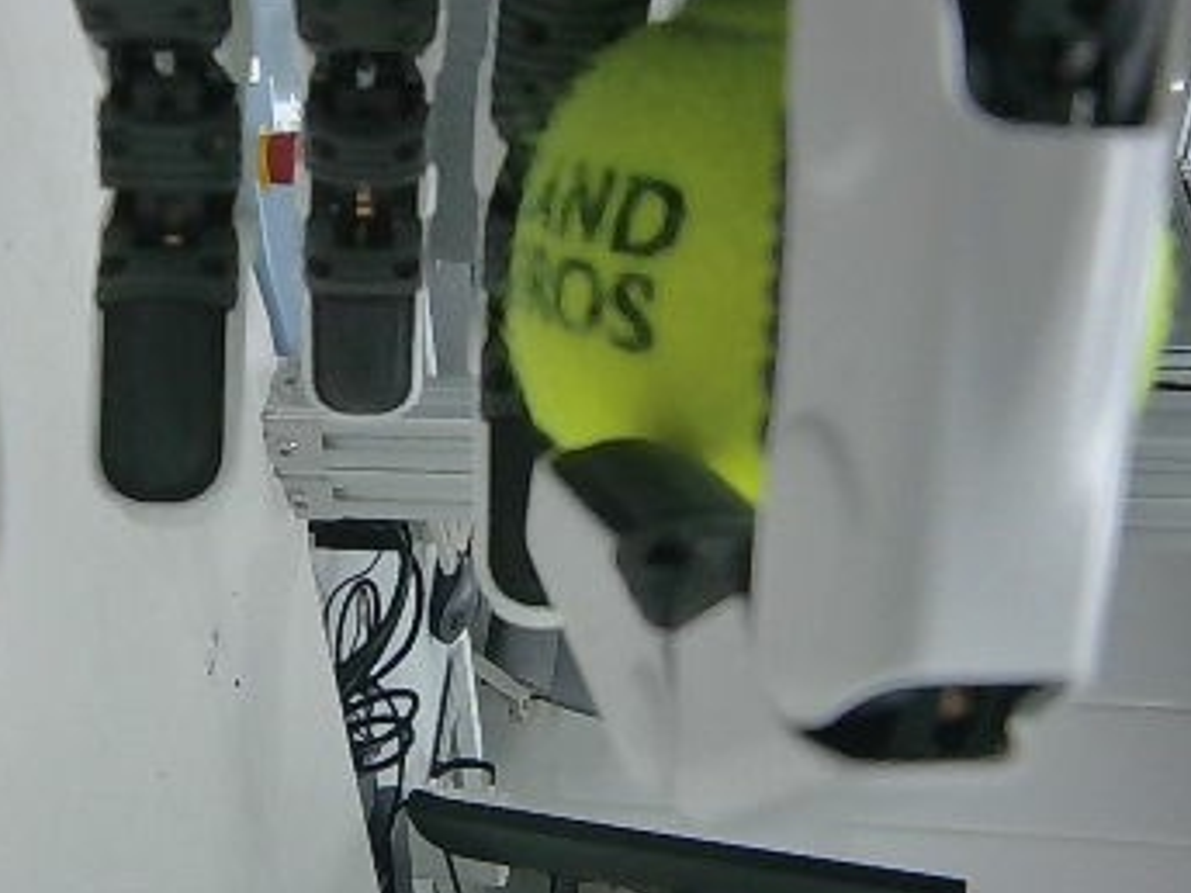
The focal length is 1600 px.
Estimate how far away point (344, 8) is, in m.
0.162
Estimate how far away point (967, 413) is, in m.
0.078
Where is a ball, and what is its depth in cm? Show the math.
Position in the image: (642, 257)
Endpoints: (632, 435), (663, 24)
Apparent span = √((663 − 632)² + (435 − 24)²) = 412 px
Actual span ≈ 3.1 cm
Depth = focal length × actual span ÷ apparent span = 1600 × 3.1 ÷ 412 = 12.0 cm
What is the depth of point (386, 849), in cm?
106.9
